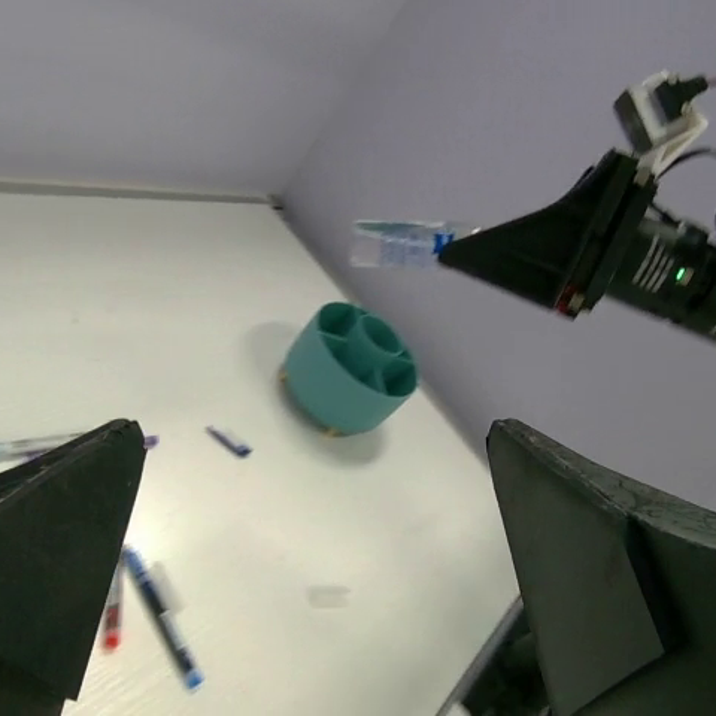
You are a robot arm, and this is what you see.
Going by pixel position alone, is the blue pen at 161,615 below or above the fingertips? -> Below.
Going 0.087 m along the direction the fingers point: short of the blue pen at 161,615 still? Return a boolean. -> False
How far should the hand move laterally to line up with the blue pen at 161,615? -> Left: 0.126 m.
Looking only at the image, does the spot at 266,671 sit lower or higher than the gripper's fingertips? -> Lower.
